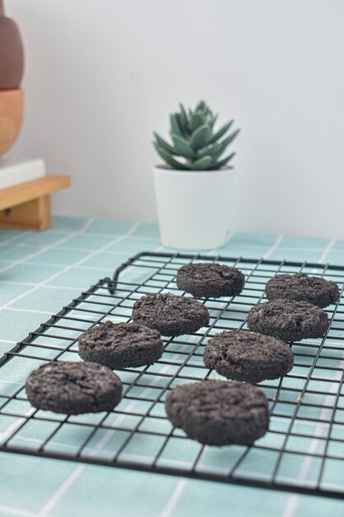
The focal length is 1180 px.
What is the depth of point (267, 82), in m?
1.193
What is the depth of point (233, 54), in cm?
119.9
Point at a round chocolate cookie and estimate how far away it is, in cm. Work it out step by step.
Position in the image: (219, 412)
Edge pixels: (165, 405), (268, 418)
Size in the image = sqrt((268 - 165)^2 + (418 - 405)^2) = 104 px
True size: about 6.5 cm
Depth = focal length * true size / size in the image = 1180 * 6.5 / 104 = 73.8 cm
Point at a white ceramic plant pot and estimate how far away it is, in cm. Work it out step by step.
Position in the image: (194, 206)
Edge pixels: (190, 171), (197, 249)
Size in the image = sqrt((197 - 190)^2 + (249 - 171)^2) = 78 px
True size: about 7.5 cm
Depth = focal length * true size / size in the image = 1180 * 7.5 / 78 = 113.5 cm
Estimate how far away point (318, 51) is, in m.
1.171
